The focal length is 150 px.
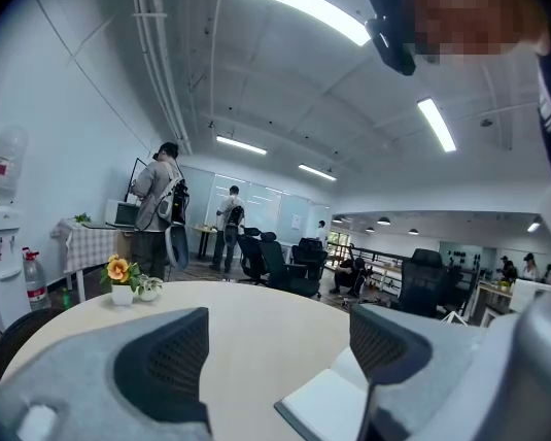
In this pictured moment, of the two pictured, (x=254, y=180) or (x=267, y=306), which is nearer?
(x=267, y=306)

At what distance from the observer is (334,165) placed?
4.736 meters

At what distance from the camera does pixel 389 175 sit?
12.472 feet

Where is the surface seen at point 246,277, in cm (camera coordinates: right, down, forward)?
(-57.8, 112.7, 292.6)

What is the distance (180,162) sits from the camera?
3.885 meters

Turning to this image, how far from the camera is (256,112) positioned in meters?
3.331

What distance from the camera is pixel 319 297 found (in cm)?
253.1

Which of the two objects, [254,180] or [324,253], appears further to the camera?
[254,180]

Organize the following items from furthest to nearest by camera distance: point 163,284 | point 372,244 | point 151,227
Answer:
point 372,244
point 151,227
point 163,284

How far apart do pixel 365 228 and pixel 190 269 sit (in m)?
5.673

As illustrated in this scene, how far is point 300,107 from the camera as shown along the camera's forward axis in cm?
294.0

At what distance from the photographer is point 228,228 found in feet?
9.840

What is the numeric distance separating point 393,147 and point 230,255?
15.432 ft

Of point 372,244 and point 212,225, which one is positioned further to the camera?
point 372,244

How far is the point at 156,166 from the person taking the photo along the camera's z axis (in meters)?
1.157

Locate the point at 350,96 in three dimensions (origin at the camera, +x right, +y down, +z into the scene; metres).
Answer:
(1.357, -2.335, 2.316)

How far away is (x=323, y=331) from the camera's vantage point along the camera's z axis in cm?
42.2

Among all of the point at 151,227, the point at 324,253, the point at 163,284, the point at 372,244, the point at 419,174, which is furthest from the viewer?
the point at 372,244

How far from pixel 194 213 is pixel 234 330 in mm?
4279

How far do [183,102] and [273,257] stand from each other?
3806mm

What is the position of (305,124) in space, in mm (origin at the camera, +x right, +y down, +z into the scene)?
(702, -2345, 3445)

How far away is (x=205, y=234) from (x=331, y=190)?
4554 millimetres

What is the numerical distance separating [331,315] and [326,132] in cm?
412.2
